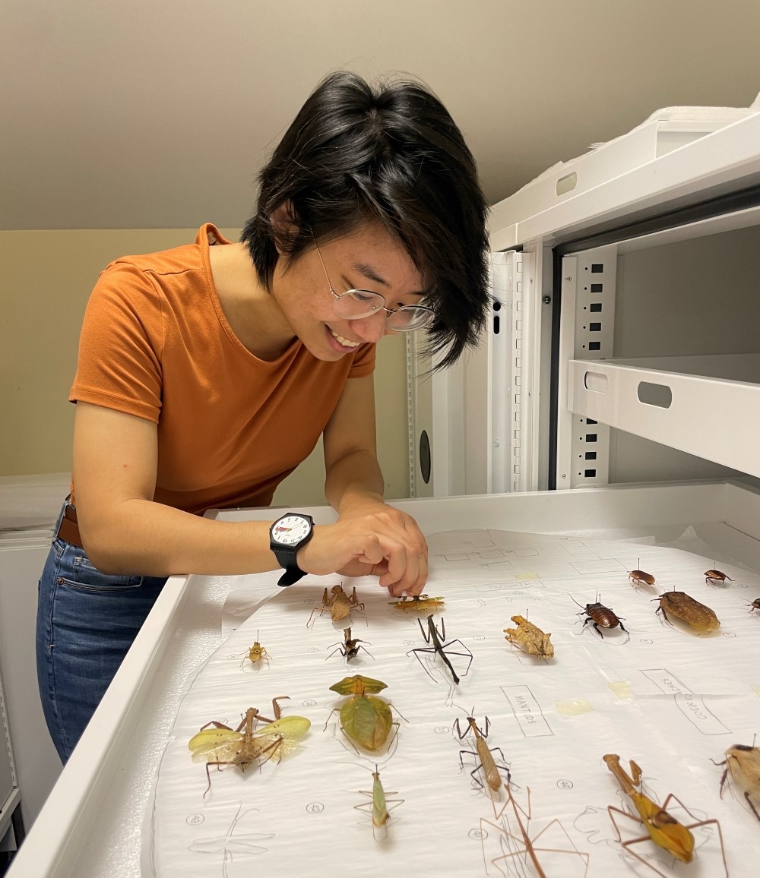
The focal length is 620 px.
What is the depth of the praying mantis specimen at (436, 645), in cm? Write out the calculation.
Endpoints: (417, 619), (467, 674)
Real size ≈ 8.1 cm
Size in pixels = √((467 − 417)² + (674 − 619)²) = 74 px
Depth = focal length × real size / size in pixels = 620 × 8.1 / 74 = 67.9 cm
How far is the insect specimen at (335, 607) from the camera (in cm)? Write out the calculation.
Endpoints: (313, 608), (364, 608)
Real size ≈ 6.3 cm
Size in pixels = 364 − 313 = 51 px
Depth = focal length × real size / size in pixels = 620 × 6.3 / 51 = 76.6 cm
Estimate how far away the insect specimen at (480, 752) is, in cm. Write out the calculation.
Endpoints: (467, 715), (499, 793)
Real size ≈ 6.8 cm
Size in pixels = √((499 − 467)² + (793 − 715)²) = 84 px
Depth = focal length × real size / size in pixels = 620 × 6.8 / 84 = 50.2 cm
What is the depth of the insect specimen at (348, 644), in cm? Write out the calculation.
Endpoints: (343, 639), (369, 654)
Real size ≈ 3.3 cm
Size in pixels = √((369 − 343)² + (654 − 639)²) = 30 px
Depth = focal length × real size / size in pixels = 620 × 3.3 / 30 = 68.2 cm
